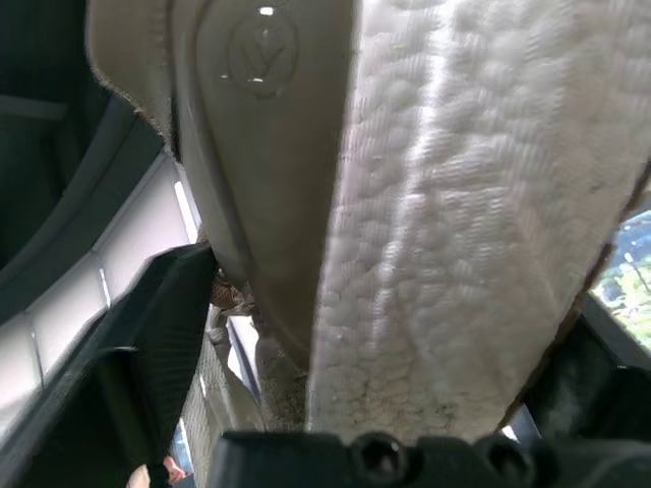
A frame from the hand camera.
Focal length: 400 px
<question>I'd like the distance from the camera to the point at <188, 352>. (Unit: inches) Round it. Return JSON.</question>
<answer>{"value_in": 3}</answer>
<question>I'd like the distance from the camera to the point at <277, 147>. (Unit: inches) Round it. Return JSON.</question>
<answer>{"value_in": 3}</answer>
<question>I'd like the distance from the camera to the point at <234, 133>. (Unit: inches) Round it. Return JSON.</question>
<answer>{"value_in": 3}</answer>
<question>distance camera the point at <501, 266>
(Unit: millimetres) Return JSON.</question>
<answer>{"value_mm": 63}</answer>
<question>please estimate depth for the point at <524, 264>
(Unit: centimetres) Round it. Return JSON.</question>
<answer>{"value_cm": 6}</answer>
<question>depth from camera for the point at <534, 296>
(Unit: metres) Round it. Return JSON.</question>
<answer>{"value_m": 0.07}</answer>
